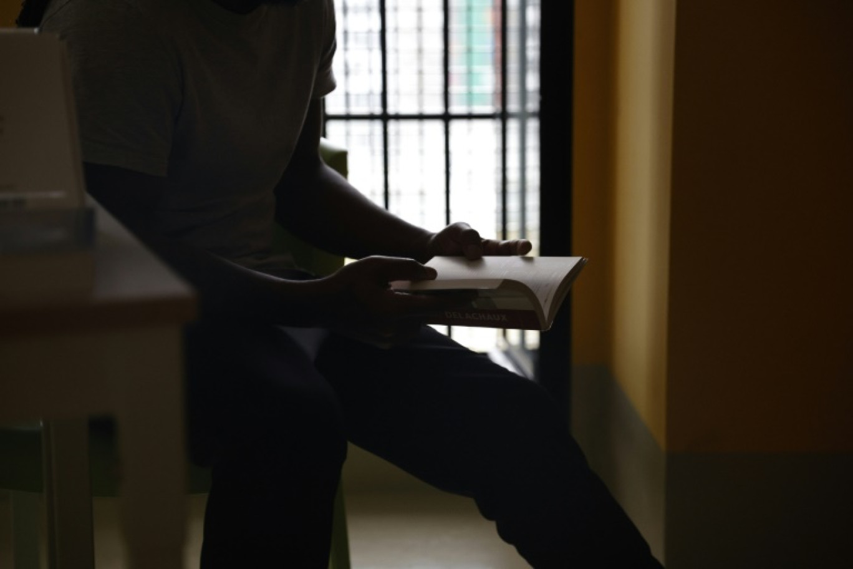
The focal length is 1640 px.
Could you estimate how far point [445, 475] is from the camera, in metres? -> 2.147 m
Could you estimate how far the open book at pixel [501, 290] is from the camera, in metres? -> 2.121 m
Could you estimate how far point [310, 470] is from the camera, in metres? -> 1.939 m
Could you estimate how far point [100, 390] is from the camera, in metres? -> 1.404 m
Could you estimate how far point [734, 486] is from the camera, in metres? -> 2.719 m
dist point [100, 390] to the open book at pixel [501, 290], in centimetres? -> 81.4 cm
